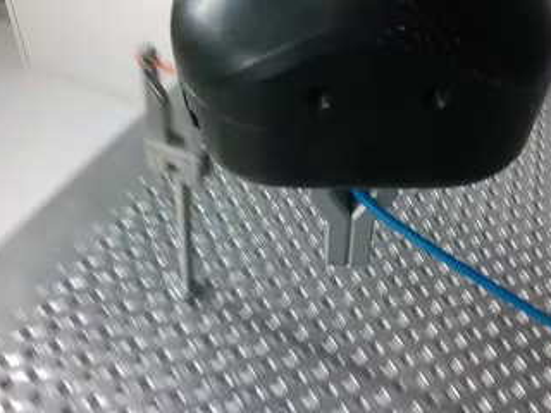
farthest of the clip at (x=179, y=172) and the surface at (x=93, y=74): The surface at (x=93, y=74).
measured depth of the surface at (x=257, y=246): 39.1 cm.
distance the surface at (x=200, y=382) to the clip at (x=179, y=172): 12.6 cm.
